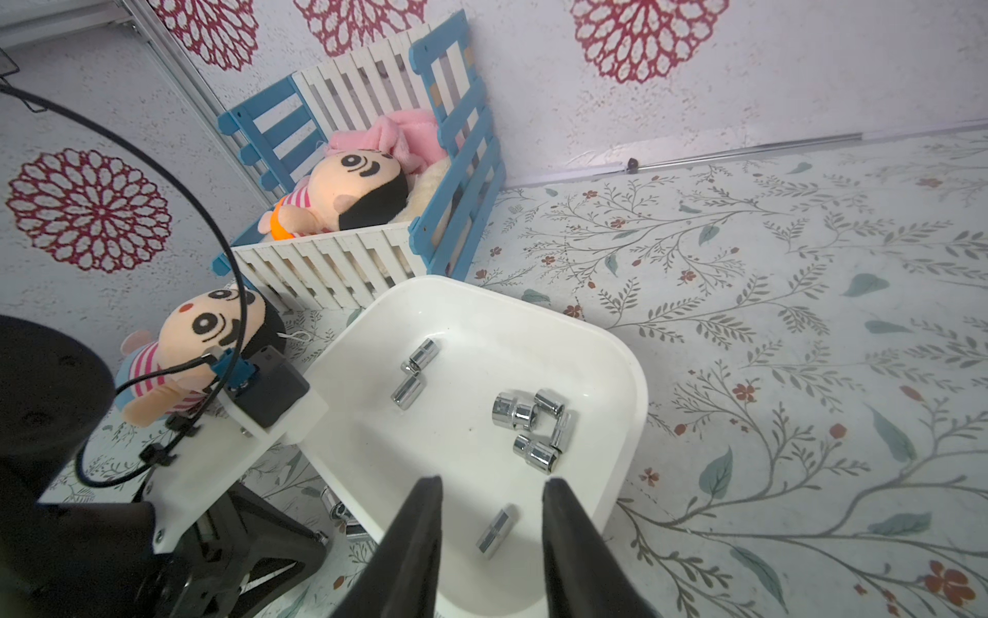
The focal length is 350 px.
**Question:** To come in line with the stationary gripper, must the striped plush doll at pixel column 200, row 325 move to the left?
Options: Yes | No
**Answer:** No

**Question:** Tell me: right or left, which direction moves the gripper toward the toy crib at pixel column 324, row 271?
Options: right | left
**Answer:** left

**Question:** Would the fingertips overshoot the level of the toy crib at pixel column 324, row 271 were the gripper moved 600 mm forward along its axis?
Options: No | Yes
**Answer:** Yes

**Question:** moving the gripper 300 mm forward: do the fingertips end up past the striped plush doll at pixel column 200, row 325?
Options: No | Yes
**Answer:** Yes

